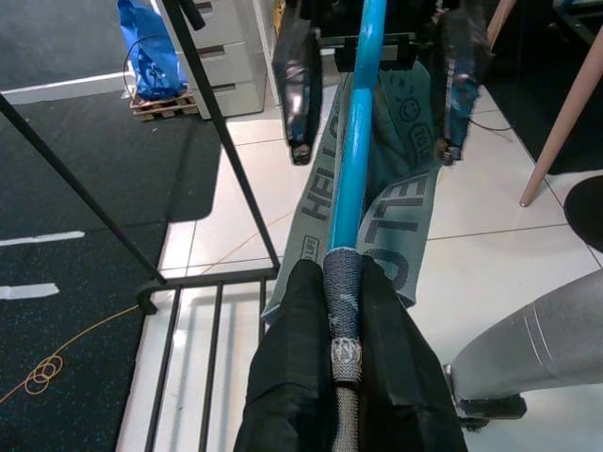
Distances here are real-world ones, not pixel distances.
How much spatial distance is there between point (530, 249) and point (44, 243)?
142.9cm

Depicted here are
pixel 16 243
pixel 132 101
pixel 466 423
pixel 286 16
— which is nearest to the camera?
pixel 286 16

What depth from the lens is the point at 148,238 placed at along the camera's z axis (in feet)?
3.742

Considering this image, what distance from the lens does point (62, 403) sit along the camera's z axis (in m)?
0.879

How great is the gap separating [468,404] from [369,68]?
591 mm

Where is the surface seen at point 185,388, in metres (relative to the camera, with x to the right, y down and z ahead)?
(-0.265, 0.373, 0.865)

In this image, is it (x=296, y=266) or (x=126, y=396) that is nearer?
(x=296, y=266)

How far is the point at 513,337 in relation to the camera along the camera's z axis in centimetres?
43.5

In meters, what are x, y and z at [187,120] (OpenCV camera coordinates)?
(-0.460, -0.422, 1.545)

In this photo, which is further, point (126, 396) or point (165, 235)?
point (165, 235)

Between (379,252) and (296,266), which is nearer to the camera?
(296,266)

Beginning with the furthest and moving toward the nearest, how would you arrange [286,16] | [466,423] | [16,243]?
[16,243] → [466,423] → [286,16]

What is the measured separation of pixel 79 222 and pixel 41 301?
0.273m

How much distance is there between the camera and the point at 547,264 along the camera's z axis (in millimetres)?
972

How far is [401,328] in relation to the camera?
0.224ft

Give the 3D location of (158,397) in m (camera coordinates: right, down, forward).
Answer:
(-0.294, 0.358, 0.785)

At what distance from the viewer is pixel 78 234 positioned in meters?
1.189

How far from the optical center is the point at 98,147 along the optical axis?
58.70 inches

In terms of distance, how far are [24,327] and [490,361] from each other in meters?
1.134

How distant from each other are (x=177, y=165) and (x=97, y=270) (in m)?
0.462

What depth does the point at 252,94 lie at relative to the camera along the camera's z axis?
1.474 metres

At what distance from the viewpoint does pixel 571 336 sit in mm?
358

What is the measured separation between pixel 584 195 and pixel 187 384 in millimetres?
1186
